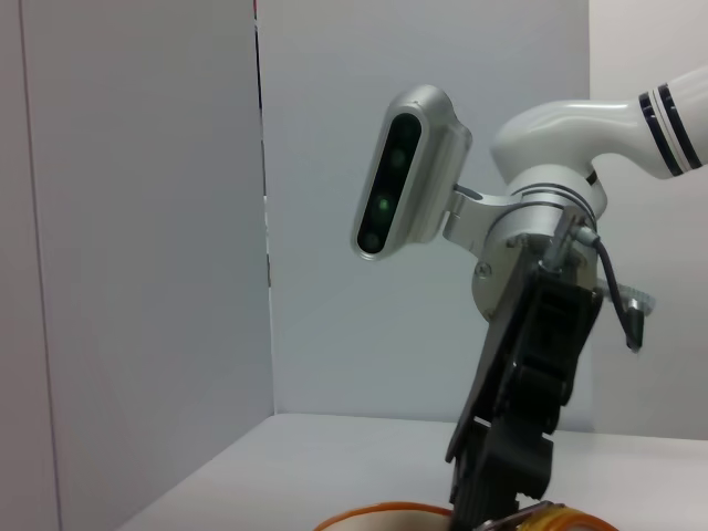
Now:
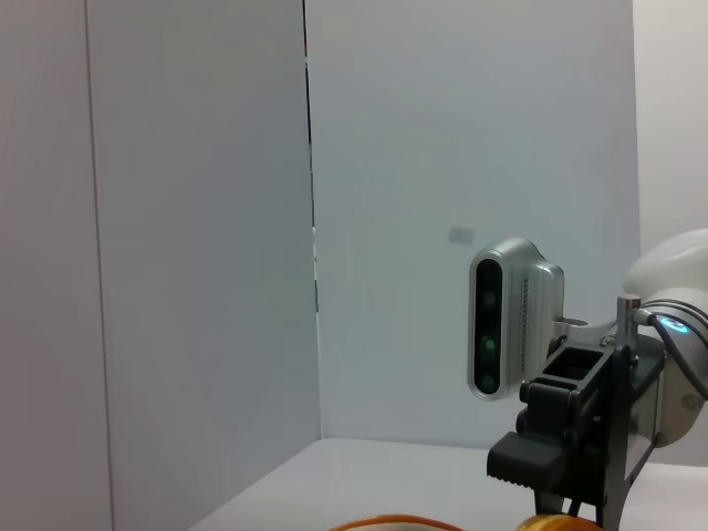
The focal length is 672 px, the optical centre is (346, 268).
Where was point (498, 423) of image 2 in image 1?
[451, 397]
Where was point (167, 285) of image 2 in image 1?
[110, 263]
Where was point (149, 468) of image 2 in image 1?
[94, 455]
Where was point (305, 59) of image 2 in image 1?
[255, 22]
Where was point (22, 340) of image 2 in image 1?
out of view
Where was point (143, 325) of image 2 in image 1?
[84, 306]
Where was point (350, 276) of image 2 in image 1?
[303, 249]
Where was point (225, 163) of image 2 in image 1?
[171, 131]
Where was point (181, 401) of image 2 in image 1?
[127, 384]
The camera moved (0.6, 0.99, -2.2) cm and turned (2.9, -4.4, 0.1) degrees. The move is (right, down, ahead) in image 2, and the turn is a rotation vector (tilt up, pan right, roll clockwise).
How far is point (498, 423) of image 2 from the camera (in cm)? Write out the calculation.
In image 1: (451, 397)
Lens distortion: small
Without the rotation = (451, 397) rotated by (-2.9, 4.4, -0.1) degrees = (506, 435)
Shift in y = 435 - 423 = 12 px
Pixels from centre = 435 - 268 = 167 px
Depth = (focal length * move down - pixels from centre * move ahead) / shift = (672 * 0.99 - 167 * (-2.2)) / 12 = (665.28 - (-367.4)) / 12 = 1032.68 / 12 = 86.1 cm
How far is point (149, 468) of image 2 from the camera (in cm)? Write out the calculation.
In image 1: (94, 455)
Lens distortion: small
Without the rotation = (94, 455) rotated by (-2.9, 4.4, -0.1) degrees = (148, 487)
Shift in y = 487 - 468 = 19 px
Pixels from centre = 487 - 268 = 219 px
Depth = (focal length * move down - pixels from centre * move ahead) / shift = (672 * 0.99 - 219 * (-2.2)) / 19 = (665.28 - (-481.8)) / 19 = 1147.08 / 19 = 60.4 cm
